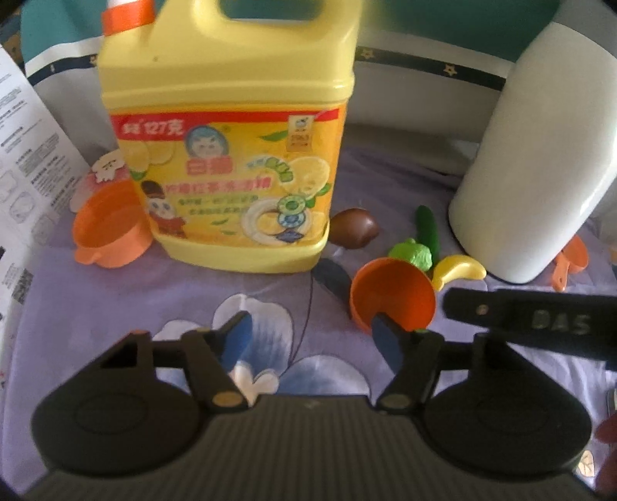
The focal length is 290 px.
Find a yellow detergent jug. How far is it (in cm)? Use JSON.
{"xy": [228, 113], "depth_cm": 12.6}
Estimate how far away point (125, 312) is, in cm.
20.6
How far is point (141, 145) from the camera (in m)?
0.141
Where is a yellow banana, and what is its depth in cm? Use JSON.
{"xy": [450, 268], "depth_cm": 23.9}
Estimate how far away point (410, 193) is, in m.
0.314
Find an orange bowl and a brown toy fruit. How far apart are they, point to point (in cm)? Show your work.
Orange bowl: pixel (388, 286), depth ~ 21.9 cm
Brown toy fruit: pixel (354, 227), depth ~ 26.1 cm
Difference across the image ~ 5.4 cm
Depth difference = 26.1 - 21.9 = 4.2 cm
Distance = sqrt(difference across the image**2 + depth difference**2) = sqrt(5.4**2 + 4.2**2) = 6.8 cm
